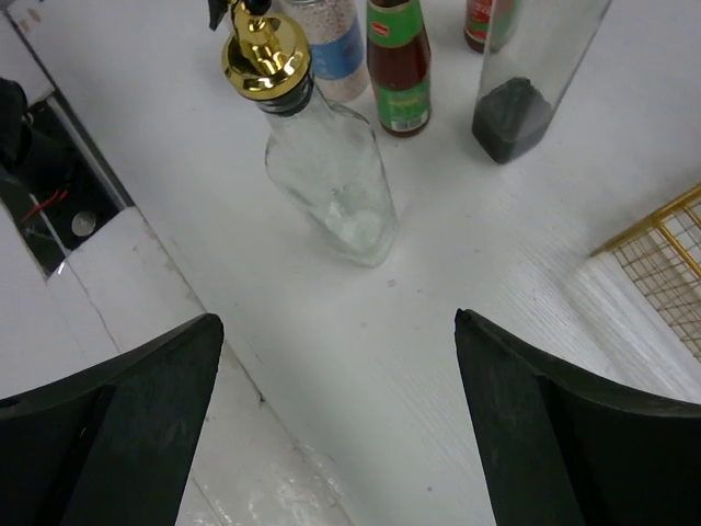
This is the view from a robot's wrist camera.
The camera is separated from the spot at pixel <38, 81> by 21.1 in.
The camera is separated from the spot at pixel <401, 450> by 14.7 in.
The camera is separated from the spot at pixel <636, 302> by 14.3 in.
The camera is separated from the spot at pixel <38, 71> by 21.3 in.
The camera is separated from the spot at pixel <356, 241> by 13.4 in.
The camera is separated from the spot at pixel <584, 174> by 15.5 in.
